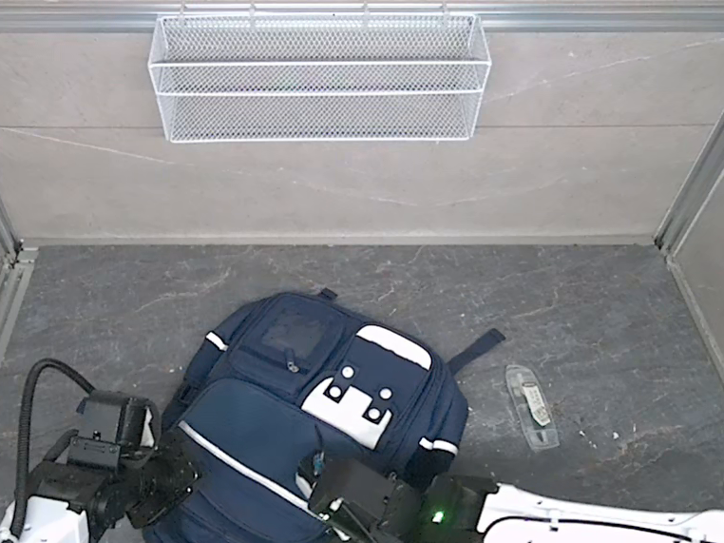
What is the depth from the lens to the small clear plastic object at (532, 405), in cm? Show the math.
Edge pixels: (510, 362), (553, 448)
Real span: about 14.2 cm
Apparent span = sqrt((553 - 510)^2 + (448 - 362)^2) = 96 px
Focal length: about 690 px
Distance = focal length * real span / apparent span = 690 * 14.2 / 96 = 102.1 cm
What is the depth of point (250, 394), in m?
0.924
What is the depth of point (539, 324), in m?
1.124
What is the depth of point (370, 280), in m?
1.181
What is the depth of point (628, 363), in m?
1.074
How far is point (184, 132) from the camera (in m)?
0.976
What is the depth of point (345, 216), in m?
1.236
